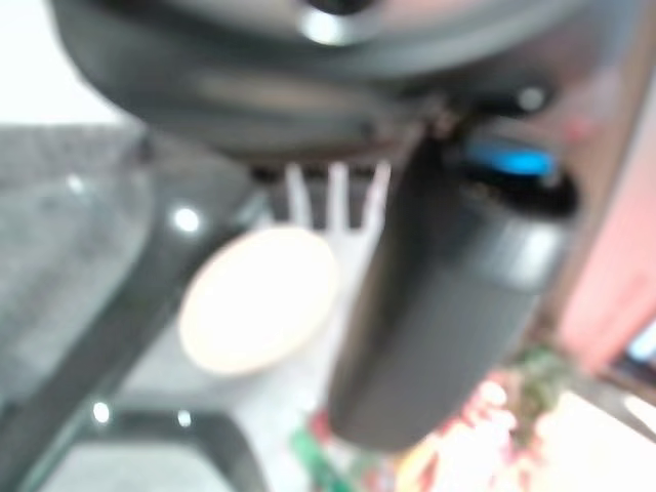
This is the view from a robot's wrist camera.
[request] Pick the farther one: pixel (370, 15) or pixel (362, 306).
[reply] pixel (362, 306)
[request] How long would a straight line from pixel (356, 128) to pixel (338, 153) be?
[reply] 12 millimetres
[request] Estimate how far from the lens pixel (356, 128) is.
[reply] 60 millimetres
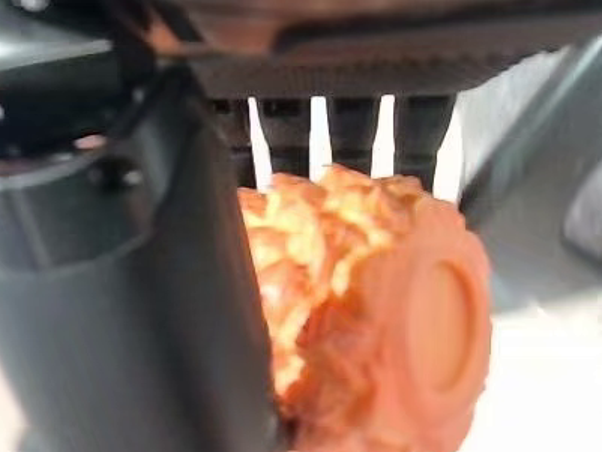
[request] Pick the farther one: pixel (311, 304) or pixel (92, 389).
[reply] pixel (311, 304)
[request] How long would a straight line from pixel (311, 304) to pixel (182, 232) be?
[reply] 56 millimetres
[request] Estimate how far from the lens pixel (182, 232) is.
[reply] 49 millimetres
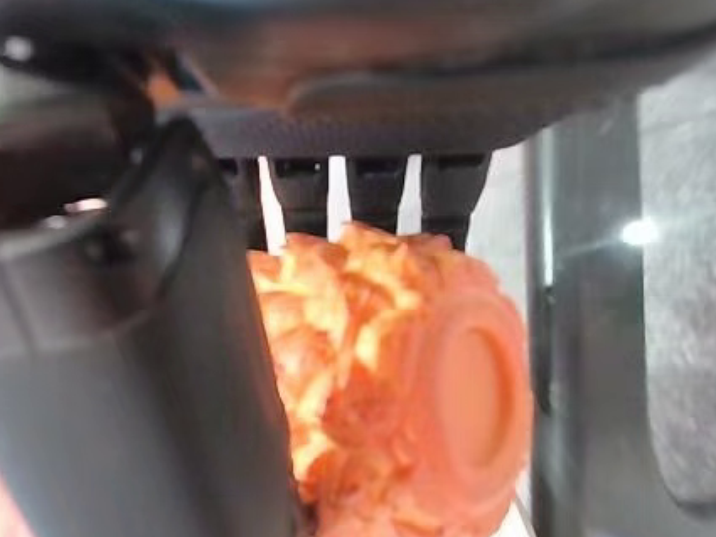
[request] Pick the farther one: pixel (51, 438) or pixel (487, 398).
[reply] pixel (487, 398)
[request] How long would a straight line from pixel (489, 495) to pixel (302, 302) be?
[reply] 58 millimetres
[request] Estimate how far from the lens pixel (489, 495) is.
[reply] 109 millimetres
